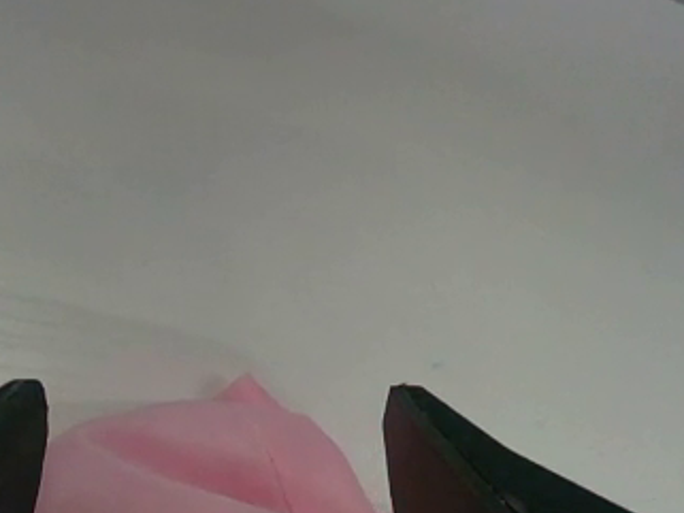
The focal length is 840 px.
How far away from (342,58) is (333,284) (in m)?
0.08

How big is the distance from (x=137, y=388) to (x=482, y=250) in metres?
0.14

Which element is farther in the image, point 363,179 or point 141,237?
point 363,179

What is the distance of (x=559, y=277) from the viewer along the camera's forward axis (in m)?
0.32

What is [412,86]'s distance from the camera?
0.31 metres

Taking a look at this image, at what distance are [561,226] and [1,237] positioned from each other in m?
0.20

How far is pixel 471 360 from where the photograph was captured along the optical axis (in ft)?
0.94

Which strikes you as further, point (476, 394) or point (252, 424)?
point (476, 394)

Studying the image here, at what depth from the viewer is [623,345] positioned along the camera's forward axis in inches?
12.72

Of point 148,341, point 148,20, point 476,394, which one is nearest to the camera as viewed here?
point 148,341

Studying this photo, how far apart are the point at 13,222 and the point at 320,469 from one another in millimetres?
113

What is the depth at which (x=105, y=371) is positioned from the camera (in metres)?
0.22

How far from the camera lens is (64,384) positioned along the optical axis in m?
0.22

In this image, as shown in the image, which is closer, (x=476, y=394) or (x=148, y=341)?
(x=148, y=341)

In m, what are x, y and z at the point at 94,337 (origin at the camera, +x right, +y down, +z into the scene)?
(-0.068, 0.022, 0.224)

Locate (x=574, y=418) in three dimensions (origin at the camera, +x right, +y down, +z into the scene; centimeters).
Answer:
(8.1, 5.7, 30.1)

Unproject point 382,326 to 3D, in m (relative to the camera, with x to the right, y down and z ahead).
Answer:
(0.013, 0.023, 0.272)

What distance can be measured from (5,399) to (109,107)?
139mm

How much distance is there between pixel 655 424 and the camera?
0.32 metres

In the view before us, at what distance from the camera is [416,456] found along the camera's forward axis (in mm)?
122

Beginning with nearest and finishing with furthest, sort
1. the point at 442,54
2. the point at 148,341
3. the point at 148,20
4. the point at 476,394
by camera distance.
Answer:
the point at 148,341
the point at 148,20
the point at 476,394
the point at 442,54

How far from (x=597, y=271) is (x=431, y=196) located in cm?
7.7

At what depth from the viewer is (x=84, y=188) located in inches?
9.22
